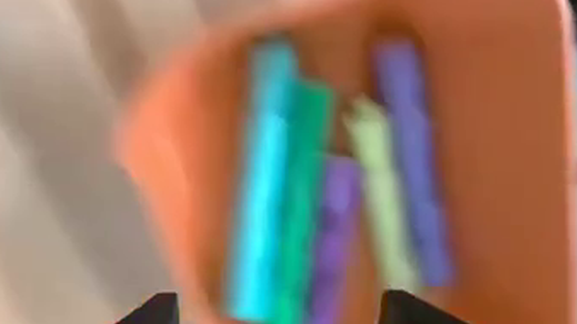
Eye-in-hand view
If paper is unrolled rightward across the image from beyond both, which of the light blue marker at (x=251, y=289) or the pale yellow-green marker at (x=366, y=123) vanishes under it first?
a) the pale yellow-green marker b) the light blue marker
b
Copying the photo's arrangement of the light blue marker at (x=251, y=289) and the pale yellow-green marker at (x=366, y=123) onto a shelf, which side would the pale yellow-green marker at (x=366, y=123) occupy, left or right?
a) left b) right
b
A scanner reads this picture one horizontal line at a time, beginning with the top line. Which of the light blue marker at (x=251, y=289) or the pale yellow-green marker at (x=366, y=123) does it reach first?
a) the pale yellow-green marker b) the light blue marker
a
